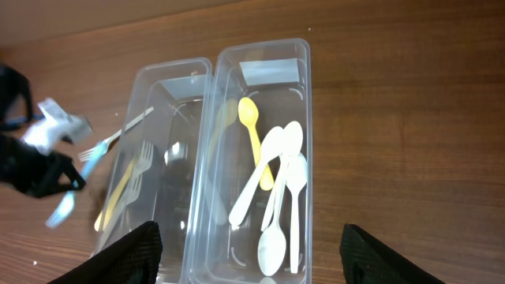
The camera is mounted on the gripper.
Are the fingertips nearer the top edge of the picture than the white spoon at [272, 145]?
nope
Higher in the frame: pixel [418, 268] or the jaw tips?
the jaw tips
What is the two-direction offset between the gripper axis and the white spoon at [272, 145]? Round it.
3cm to the right and 9cm down
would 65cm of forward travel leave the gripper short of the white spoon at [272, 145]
nope
